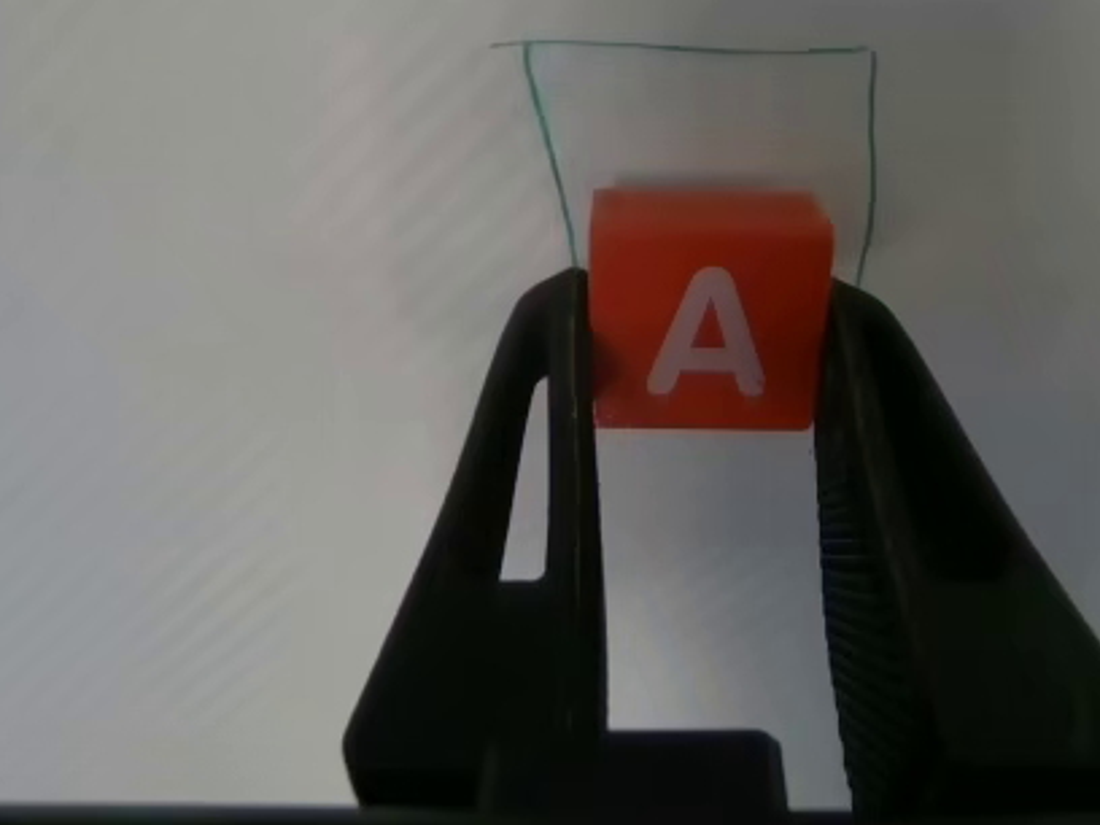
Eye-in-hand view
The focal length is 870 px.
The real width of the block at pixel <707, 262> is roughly 2.9 centimeters.
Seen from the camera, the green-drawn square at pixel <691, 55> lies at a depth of 11.9 centimeters.
